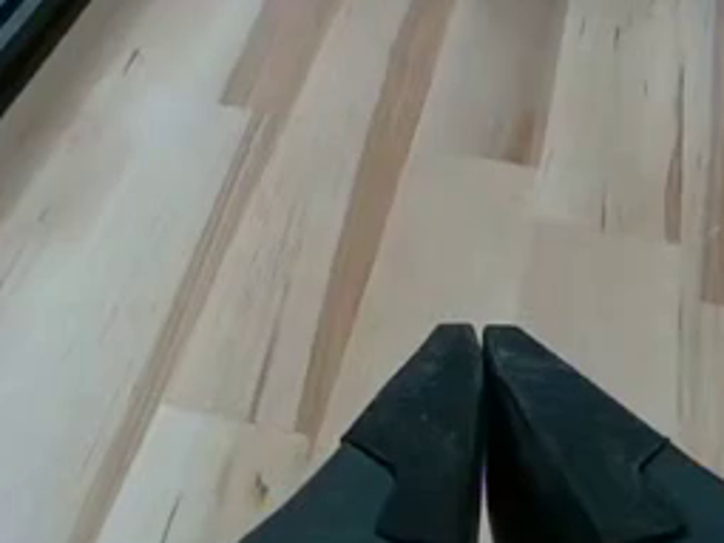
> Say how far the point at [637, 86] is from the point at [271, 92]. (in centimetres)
13.2
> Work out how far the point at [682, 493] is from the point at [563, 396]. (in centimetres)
1.9
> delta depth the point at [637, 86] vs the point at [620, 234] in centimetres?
4.3
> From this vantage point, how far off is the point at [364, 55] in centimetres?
33.8
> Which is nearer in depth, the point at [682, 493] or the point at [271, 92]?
point at [682, 493]
